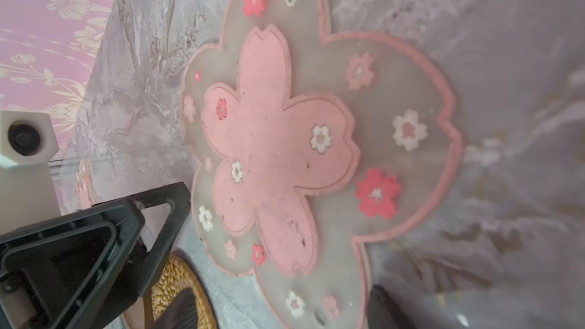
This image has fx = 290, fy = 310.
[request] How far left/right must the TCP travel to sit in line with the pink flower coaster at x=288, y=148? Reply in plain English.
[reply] 0.6cm to the right to line up with the pink flower coaster at x=288, y=148.
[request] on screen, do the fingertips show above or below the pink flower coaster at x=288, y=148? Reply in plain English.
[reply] In the 2D image, the fingertips are below the pink flower coaster at x=288, y=148.
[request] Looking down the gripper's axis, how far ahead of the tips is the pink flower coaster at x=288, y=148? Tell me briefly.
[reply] Around 4.4cm to go.
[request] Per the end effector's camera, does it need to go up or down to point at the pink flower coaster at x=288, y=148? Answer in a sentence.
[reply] Nudge it up.
